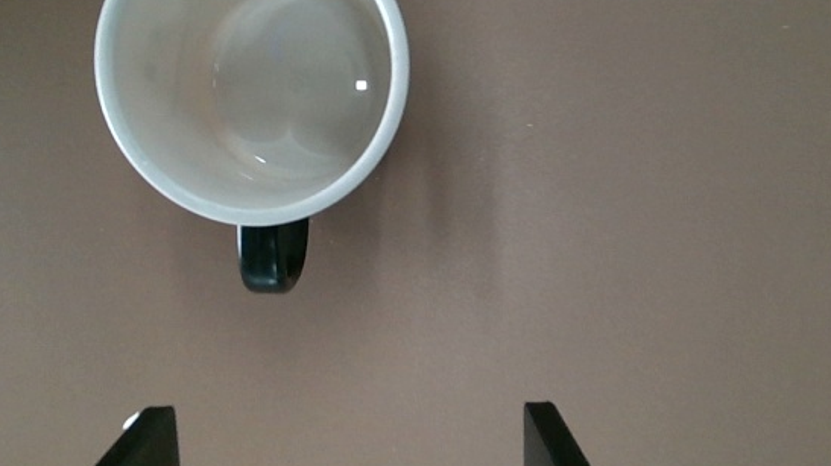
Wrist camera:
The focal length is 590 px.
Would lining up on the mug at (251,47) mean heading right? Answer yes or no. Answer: No
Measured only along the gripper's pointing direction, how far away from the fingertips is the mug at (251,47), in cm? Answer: Around 10.9 centimeters forward.
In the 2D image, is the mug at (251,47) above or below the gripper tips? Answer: The mug at (251,47) appears above the gripper tips in the 2D image.
